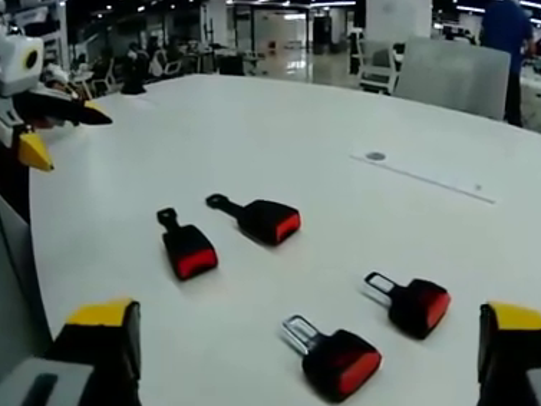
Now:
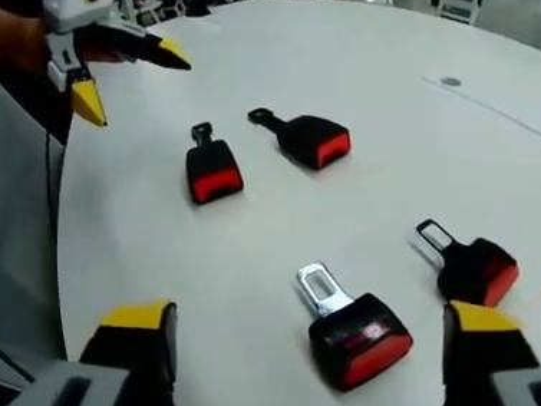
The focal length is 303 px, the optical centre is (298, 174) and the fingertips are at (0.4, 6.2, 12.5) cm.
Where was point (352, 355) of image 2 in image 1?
[341, 371]
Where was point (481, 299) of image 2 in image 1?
[425, 322]
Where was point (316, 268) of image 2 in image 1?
[296, 320]
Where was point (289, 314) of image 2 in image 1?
[279, 356]
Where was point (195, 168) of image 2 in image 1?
[175, 250]
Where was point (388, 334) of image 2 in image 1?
[364, 354]
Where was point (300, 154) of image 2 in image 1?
[259, 233]
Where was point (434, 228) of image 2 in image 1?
[378, 278]
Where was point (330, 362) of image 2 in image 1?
[323, 381]
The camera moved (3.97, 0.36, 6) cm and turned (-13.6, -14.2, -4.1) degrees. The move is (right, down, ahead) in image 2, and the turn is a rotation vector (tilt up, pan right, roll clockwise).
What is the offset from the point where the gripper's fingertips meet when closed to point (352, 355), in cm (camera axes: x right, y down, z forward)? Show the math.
In image 1: (341, 371)
Lens distortion: too large to triangulate
Depth by eye ≈ 13.4 cm
Right of the camera ≈ 2.8 cm
Down from the camera ≈ 9.3 cm
From the fingertips = (right, down, depth) - fingertips = (2.8, 9.3, 13.4) - (0.4, 6.2, 12.5) = (2.4, 3.1, 0.9) cm
Between the fingers? no
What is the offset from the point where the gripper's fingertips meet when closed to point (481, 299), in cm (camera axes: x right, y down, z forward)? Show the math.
In image 1: (425, 322)
Lens distortion: too large to triangulate
Depth by eye ≈ 15.0 cm
Right of the camera ≈ 11.2 cm
Down from the camera ≈ 7.7 cm
From the fingertips = (right, down, depth) - fingertips = (11.2, 7.7, 15.0) - (0.4, 6.2, 12.5) = (10.8, 1.5, 2.5) cm
Between the fingers? no
